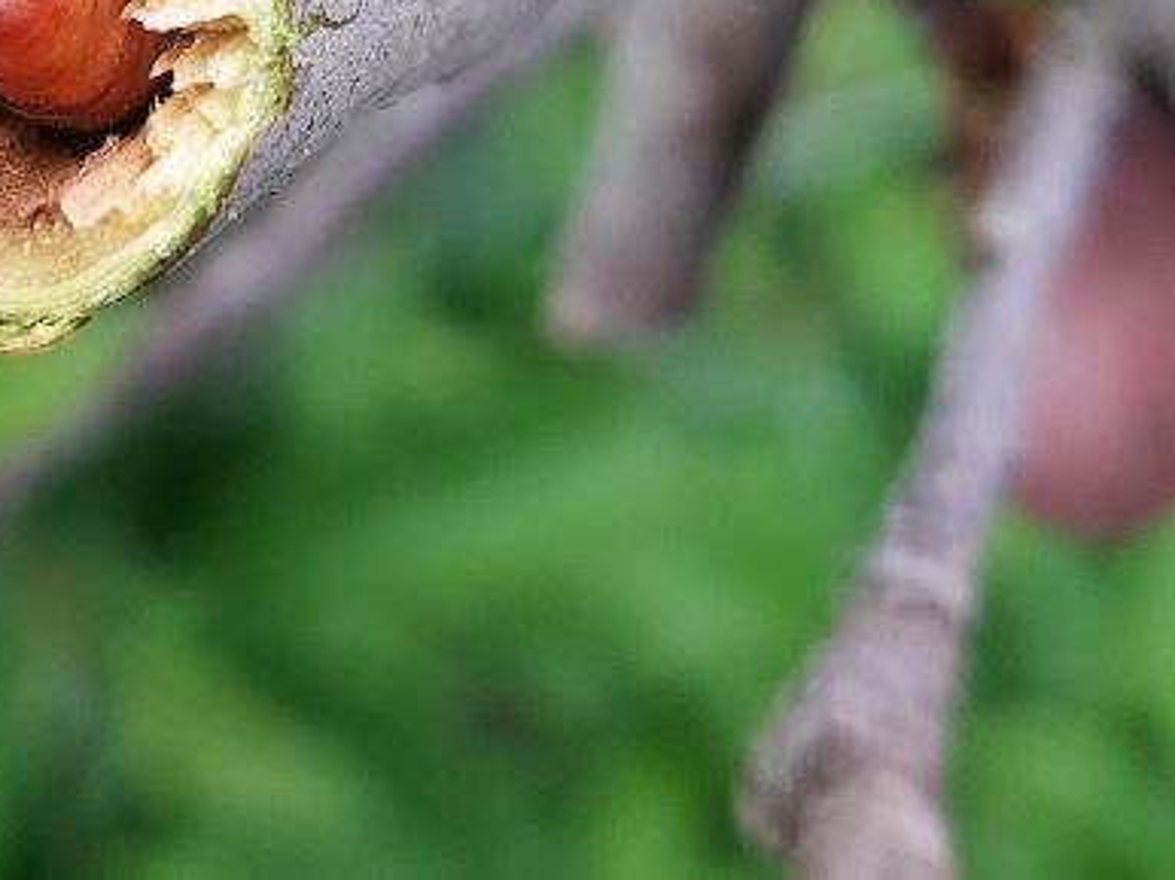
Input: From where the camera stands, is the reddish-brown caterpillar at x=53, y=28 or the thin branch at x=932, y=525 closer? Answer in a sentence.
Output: The reddish-brown caterpillar is the nearer one.
